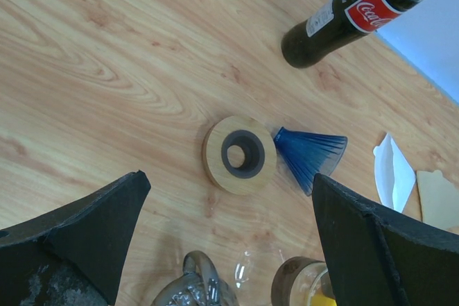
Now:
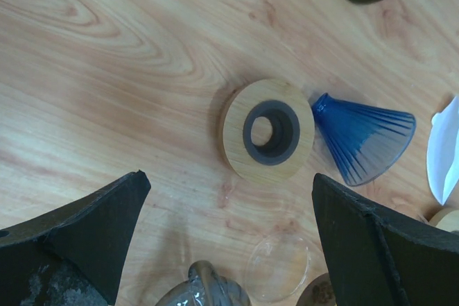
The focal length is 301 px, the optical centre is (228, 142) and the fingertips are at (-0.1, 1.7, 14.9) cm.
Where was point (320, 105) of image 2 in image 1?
[278, 134]
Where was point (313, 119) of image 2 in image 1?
[274, 145]
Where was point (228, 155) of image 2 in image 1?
[211, 170]
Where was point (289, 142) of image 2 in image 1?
[257, 161]
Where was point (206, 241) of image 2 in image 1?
[196, 245]
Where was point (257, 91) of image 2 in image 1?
[230, 123]
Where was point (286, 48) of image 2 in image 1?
[250, 97]
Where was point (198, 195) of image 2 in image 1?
[189, 205]
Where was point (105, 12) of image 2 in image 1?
[123, 73]
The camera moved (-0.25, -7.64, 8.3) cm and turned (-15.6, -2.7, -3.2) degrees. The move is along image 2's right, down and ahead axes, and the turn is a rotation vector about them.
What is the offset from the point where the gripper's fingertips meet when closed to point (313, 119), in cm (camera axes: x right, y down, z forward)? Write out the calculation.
In image 1: (274, 145)
Lens distortion: small
Without the rotation = (274, 145) rotated by (15.6, 2.7, 3.2) degrees = (293, 64)
Parallax in y = 64 − 119 = -55 px
Pixels from centre = 64 − 142 = -78 px
Depth = (focal length × move down − pixels from centre × move ahead) / parallax = (301 × (-7.64) − (-78) × 8.3) / (-55) = (-2299.64 − (-647.4)) / (-55) = -1652.24 / (-55) = 30.0 cm
Right of the camera = (x − centre x) × depth / focal length = (313 − 228) × 30.0 / 301 = 8.5 cm
Down from the camera = (y − centre y) × depth / focal length = (119 − 142) × 30.0 / 301 = -2.3 cm
From the fingertips = (right, down, depth) − fingertips = (8.5, -2.3, 30.0) − (-0.1, 1.7, 14.9) = (8.6, -4.0, 15.1) cm
Between the fingers? no
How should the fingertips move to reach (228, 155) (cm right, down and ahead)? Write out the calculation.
In image 1: (211, 170)
Lens distortion: small
Without the rotation = (211, 170) rotated by (15.6, 2.7, 3.2) degrees = (226, 87)
Parallax in y = 87 − 155 = -68 px
Pixels from centre = 87 − 142 = -55 px
Depth = (focal length × move down − pixels from centre × move ahead) / parallax = (301 × (-7.64) − (-55) × 8.3) / (-68) = (-2299.64 − (-456.5)) / (-68) = -1843.14 / (-68) = 27.1 cm
Right of the camera = (x − centre x) × depth / focal length = (228 − 228) × 27.1 / 301 = 0.0 cm
Down from the camera = (y − centre y) × depth / focal length = (155 − 142) × 27.1 / 301 = 1.2 cm
From the fingertips = (right, down, depth) − fingertips = (0.0, 1.2, 27.1) − (-0.1, 1.7, 14.9) = (0.1, -0.5, 12.2) cm
Between the fingers? no
